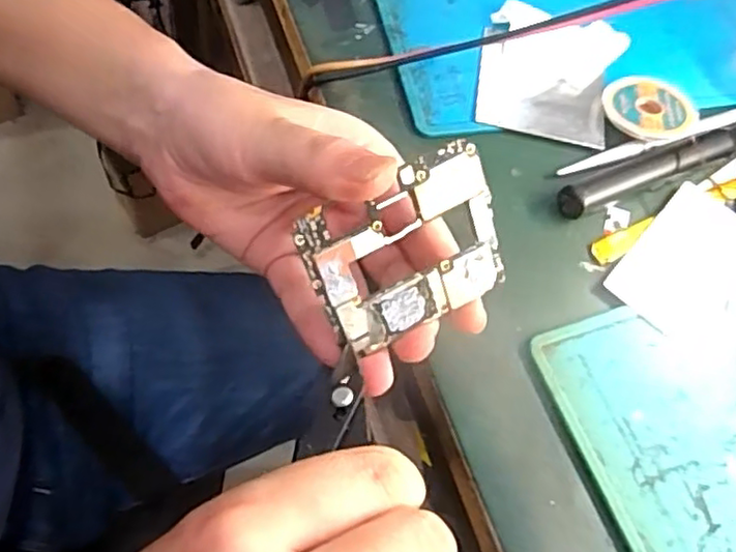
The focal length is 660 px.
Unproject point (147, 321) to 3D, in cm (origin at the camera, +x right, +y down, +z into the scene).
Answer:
(-17.3, 3.6, 49.4)

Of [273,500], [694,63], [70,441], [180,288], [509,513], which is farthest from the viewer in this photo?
[180,288]

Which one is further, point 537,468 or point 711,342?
point 711,342

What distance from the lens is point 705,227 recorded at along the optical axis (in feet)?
1.133

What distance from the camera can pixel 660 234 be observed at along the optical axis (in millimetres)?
339

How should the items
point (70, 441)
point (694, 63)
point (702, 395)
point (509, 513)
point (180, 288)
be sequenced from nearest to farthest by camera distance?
point (509, 513) → point (702, 395) → point (694, 63) → point (70, 441) → point (180, 288)

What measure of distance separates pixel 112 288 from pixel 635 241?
0.382 metres

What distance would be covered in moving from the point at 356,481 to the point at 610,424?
162 millimetres

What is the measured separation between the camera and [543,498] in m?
0.274

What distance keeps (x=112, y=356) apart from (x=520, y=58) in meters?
0.345

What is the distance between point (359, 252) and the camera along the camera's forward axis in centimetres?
21.8

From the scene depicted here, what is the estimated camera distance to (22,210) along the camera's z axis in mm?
1107

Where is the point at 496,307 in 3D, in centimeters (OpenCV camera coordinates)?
(5.7, 1.4, 30.6)

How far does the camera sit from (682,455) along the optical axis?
0.958 ft

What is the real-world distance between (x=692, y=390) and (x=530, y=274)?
3.30 inches

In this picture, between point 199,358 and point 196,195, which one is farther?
point 199,358

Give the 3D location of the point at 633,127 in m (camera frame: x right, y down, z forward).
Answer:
(0.132, -0.075, 0.352)

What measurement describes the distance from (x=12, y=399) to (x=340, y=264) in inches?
11.19

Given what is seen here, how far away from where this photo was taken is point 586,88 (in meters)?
0.371

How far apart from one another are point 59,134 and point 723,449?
3.818 feet

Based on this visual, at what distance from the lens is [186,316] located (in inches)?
19.80

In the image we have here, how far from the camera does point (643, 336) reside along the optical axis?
31.5 cm

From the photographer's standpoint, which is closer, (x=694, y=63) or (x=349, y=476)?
(x=349, y=476)
